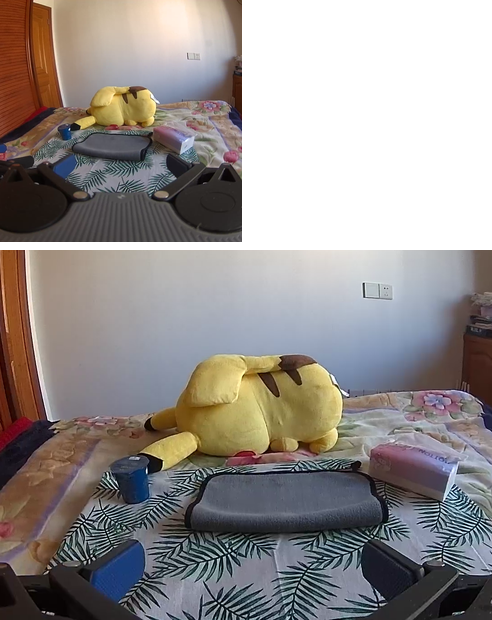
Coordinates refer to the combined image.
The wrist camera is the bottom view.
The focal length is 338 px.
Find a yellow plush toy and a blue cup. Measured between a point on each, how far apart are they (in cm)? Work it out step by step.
Yellow plush toy: pixel (257, 411), depth: about 74.6 cm
Blue cup: pixel (131, 479), depth: about 53.9 cm
Gap in the image plane: about 25.6 cm
Depth gap = 74.6 - 53.9 = 20.7 cm
Distance = sqrt(gap in the image plane^2 + depth gap^2) = sqrt(25.6^2 + 20.7^2) = 32.9 cm
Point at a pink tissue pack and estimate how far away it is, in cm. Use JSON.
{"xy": [415, 465], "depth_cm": 53.8}
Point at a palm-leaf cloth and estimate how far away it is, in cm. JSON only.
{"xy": [252, 581], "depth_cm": 38.9}
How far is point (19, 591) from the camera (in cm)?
6.9
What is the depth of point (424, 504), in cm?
51.6
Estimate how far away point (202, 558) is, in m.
0.423
